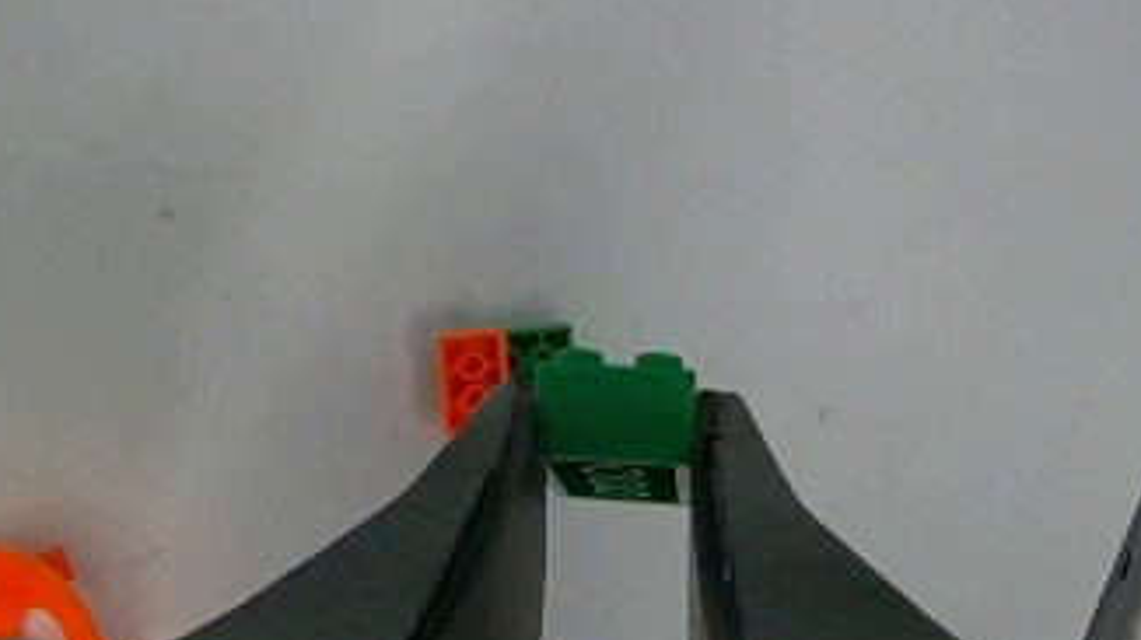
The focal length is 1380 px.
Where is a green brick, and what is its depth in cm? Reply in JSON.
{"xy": [614, 417], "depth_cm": 13.4}
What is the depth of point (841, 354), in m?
0.386
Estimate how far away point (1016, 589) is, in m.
0.399
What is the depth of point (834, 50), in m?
0.402
